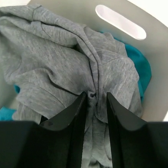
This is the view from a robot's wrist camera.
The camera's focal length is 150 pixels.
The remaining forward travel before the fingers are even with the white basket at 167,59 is 70mm.
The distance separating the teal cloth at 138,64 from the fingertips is 133mm.
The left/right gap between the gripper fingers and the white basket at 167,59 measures 96mm right.
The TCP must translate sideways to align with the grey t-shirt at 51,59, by 45mm left.
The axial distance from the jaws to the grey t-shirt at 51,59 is 26mm.
